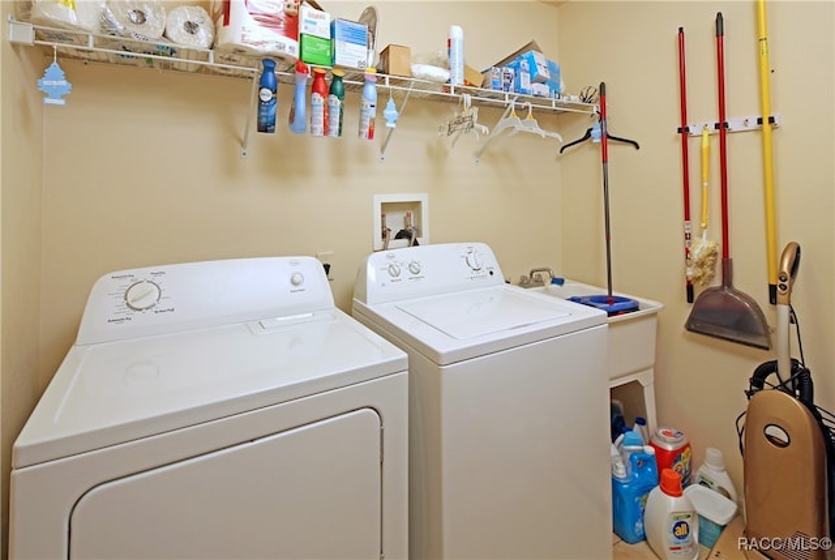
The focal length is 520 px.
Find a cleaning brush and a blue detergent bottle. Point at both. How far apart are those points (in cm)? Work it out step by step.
Cleaning brush: pixel (703, 244), depth: about 154.5 cm
Blue detergent bottle: pixel (633, 495), depth: about 150.9 cm
Offset across the image: about 77.0 cm
Depth offset = 154.5 - 150.9 = 3.6 cm
Straight-line distance = sqrt(offset across the image^2 + depth offset^2) = sqrt(77.0^2 + 3.6^2) = 77.1 cm
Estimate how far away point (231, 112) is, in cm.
139.7
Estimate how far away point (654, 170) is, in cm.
169.2
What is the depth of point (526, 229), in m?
1.964
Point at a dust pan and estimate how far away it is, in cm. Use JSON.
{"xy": [724, 298], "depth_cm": 152.1}
